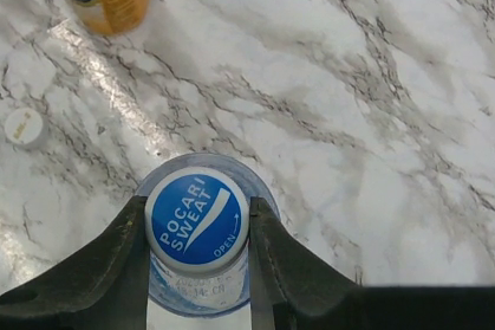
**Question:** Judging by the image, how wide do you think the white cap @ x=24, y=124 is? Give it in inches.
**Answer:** 1.2

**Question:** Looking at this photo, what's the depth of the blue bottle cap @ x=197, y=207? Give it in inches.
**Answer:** 5.2

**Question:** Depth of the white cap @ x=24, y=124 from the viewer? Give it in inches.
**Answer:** 13.3

